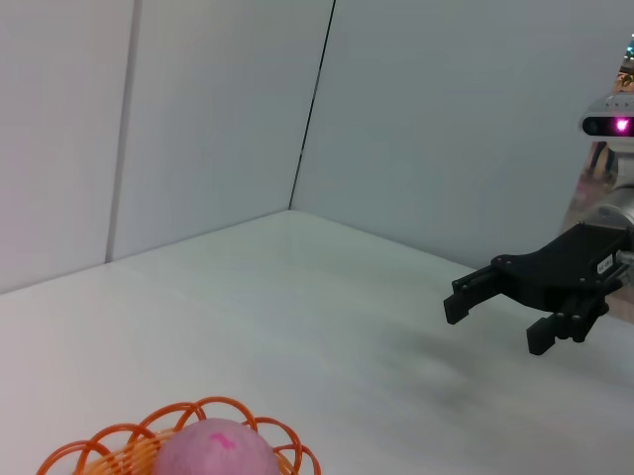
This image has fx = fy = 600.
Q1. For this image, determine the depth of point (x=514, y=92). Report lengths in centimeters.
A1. About 77.6 centimeters.

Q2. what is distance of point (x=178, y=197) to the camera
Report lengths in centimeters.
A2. About 67.7 centimeters.

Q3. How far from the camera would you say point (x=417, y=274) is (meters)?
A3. About 0.765 meters.

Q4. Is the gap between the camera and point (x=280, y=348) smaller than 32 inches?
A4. Yes.

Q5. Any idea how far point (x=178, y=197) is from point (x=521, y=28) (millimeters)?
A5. About 469 millimeters.

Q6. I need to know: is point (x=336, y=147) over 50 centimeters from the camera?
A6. Yes.

